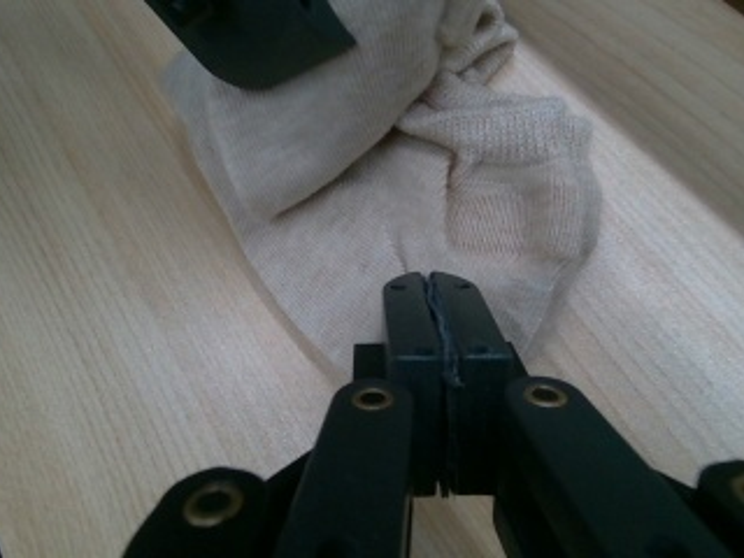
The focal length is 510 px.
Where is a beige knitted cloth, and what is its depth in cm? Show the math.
Pixel: (361, 203)
Edges: (242, 241), (584, 121)
Size in the image = sqrt((584 - 242)**2 + (241 - 121)**2) = 362 px
True size ~ 8.2 cm
Distance = focal length * true size / size in the image = 510 * 8.2 / 362 = 11.6 cm
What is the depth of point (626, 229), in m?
0.116
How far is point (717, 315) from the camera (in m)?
0.108
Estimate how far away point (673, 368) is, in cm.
10.6
